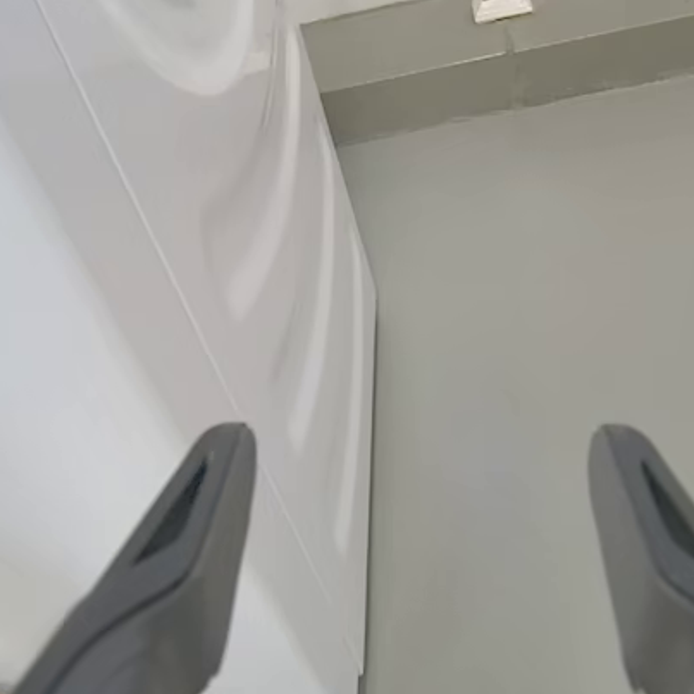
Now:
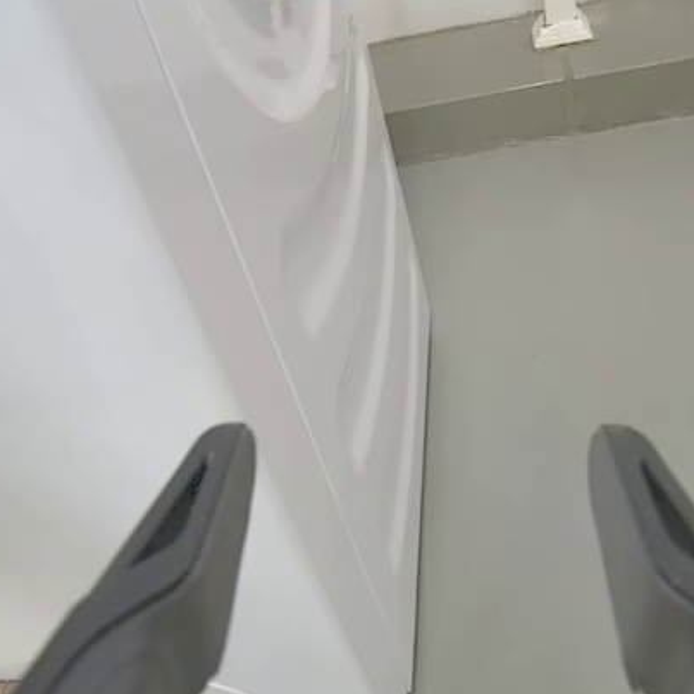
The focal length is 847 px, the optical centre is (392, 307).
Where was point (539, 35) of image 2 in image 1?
[480, 9]
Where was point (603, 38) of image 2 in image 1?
[543, 11]
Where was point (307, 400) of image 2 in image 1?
[236, 383]
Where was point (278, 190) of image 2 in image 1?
[196, 168]
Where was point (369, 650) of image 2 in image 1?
[313, 633]
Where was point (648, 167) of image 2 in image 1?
[591, 139]
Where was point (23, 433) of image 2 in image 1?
out of view
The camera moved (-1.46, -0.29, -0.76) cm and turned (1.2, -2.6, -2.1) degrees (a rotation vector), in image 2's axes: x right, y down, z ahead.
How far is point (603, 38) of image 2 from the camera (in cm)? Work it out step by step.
In image 1: (543, 11)
Lens distortion: small
Corrected for the turn = (543, 11) rotated by (-1.2, 2.6, 2.1) degrees = (592, 35)
Shift in x = 592 − 603 = -11 px
Pixels from centre = 592 − 392 = 200 px
Depth = (focal length × move right − pixels from centre × move ahead) / shift = (847 × (-1.46) − 200 × (-0.76)) / (-11) = (-1236.62 − (-152)) / (-11) = -1084.62 / (-11) = 98.6 cm
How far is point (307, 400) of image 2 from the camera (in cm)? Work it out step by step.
In image 1: (236, 383)
Lens distortion: small
Corrected for the turn = (236, 383) rotated by (-1.2, 2.6, 2.1) degrees = (272, 395)
Shift in x = 272 − 307 = -35 px
Pixels from centre = 272 − 392 = -120 px
Depth = (focal length × move right − pixels from centre × move ahead) / shift = (847 × (-1.46) − (-120) × (-0.76)) / (-35) = (-1236.62 − 91.2) / (-35) = -1327.82 / (-35) = 37.9 cm
